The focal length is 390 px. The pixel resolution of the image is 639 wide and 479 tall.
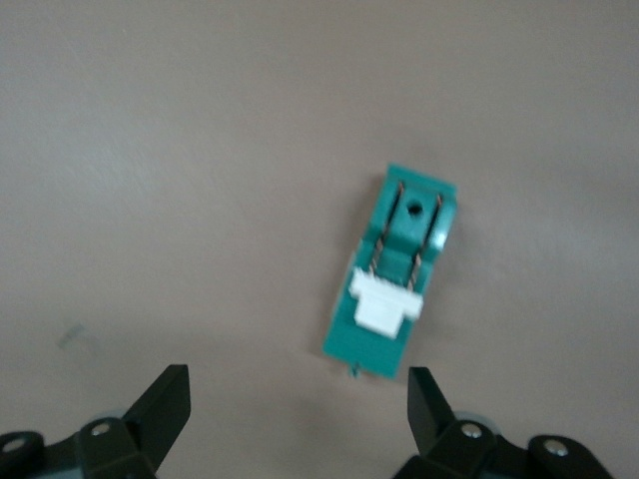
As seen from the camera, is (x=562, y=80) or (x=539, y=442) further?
(x=562, y=80)

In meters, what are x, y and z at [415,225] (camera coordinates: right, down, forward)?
(0.049, -0.010, 0.203)

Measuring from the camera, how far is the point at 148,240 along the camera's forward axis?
0.257 m

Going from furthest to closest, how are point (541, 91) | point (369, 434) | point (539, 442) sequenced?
point (541, 91)
point (369, 434)
point (539, 442)

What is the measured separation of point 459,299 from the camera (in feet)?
0.800

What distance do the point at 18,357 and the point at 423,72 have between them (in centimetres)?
33.1

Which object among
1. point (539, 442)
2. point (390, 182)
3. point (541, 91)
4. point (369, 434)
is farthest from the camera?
point (541, 91)

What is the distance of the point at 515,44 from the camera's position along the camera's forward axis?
26.7cm

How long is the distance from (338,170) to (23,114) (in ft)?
0.753

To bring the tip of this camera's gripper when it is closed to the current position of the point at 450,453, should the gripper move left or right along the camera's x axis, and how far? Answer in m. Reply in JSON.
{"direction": "right", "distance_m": 0.042}

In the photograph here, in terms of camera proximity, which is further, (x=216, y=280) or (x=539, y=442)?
(x=216, y=280)

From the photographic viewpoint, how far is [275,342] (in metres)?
0.244

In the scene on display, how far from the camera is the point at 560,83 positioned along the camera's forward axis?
0.262 m

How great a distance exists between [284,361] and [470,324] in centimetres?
11.9

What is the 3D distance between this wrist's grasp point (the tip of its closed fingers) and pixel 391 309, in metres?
0.065

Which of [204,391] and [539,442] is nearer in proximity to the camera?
[539,442]

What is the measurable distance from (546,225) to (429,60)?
0.449 ft

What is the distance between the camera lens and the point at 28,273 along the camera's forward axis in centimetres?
25.7

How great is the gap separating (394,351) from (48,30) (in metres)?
0.332

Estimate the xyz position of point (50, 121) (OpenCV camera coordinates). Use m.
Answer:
(-0.194, -0.087, 0.273)

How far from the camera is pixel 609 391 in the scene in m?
0.232

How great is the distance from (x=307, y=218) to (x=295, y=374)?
100 millimetres

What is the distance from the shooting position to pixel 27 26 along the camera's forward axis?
285 mm

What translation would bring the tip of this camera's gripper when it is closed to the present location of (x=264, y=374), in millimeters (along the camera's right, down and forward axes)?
(-26, 20, 78)

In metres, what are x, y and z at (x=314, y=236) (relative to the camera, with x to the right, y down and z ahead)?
(-0.006, -0.005, 0.253)

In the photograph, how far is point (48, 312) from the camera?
253 mm

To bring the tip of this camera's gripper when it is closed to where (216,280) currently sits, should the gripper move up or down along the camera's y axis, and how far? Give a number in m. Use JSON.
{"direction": "up", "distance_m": 0.038}
